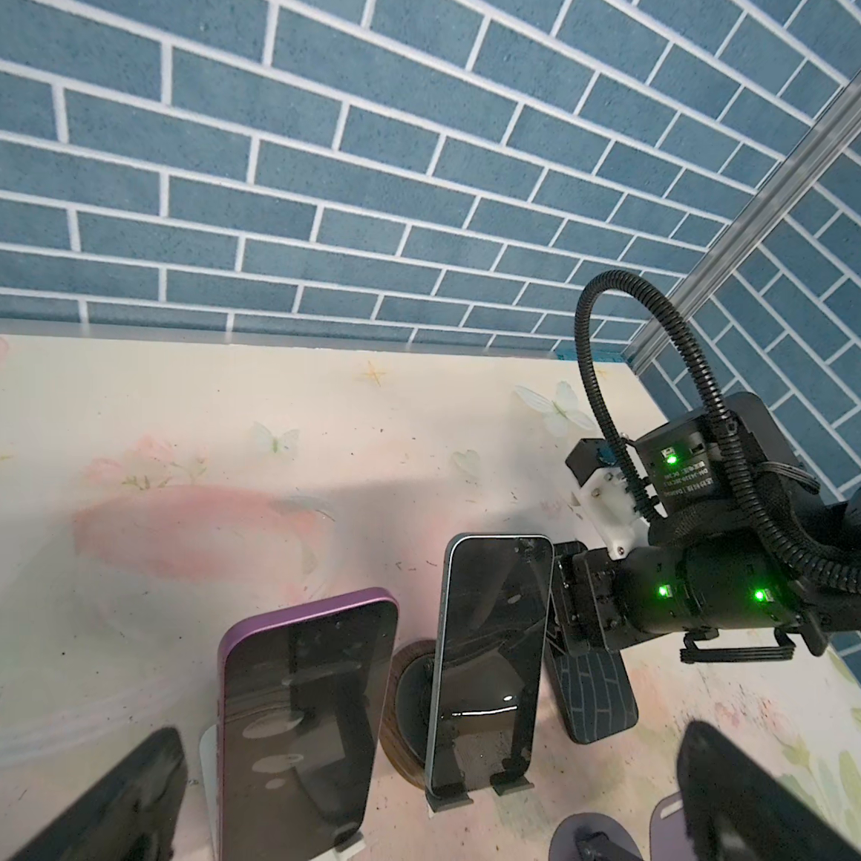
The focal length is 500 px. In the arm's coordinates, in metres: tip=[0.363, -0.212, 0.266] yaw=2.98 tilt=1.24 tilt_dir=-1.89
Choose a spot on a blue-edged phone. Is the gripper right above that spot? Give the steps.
Blue-edged phone: at (494, 649)
Spot straight below the gripper: (265, 843)
Error right in the picture ~ 0.108 m
Error up in the picture ~ 0.087 m
Picture right, in the arm's axes = (cos(yaw), sin(yaw)) = (cos(2.98), sin(2.98)) = (-0.987, 0.161)
Picture up, in the arm's axes = (-sin(yaw), cos(yaw)) = (-0.161, -0.987)
Move = error right * picture right + error up * picture up = 0.108 * (-0.987, 0.161) + 0.087 * (-0.161, -0.987) = (-0.121, -0.068) m
New position = tip + move = (0.363, -0.212) + (-0.121, -0.068) = (0.242, -0.280) m
Length of the move = sqrt((-0.121)**2 + (-0.068)**2) = 0.139 m
Lined up (within 0.02 m)? 0.139 >= 0.02, so no
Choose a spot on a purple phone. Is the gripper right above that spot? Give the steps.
Purple phone: at (310, 718)
Spot straight below the gripper: (265, 843)
Error right in the picture ~ 0.002 m
Error up in the picture ~ 0.034 m
Picture right, in the arm's axes = (cos(yaw), sin(yaw)) = (cos(2.98), sin(2.98)) = (-0.987, 0.161)
Picture up, in the arm's axes = (-sin(yaw), cos(yaw)) = (-0.161, -0.987)
Move = error right * picture right + error up * picture up = 0.002 * (-0.987, 0.161) + 0.034 * (-0.161, -0.987) = (-0.007, -0.033) m
New position = tip + move = (0.363, -0.212) + (-0.007, -0.033) = (0.356, -0.245) m
Length of the move = sqrt((-0.007)**2 + (-0.033)**2) = 0.034 m
Lined up (within 0.02 m)? 0.034 >= 0.02, so no
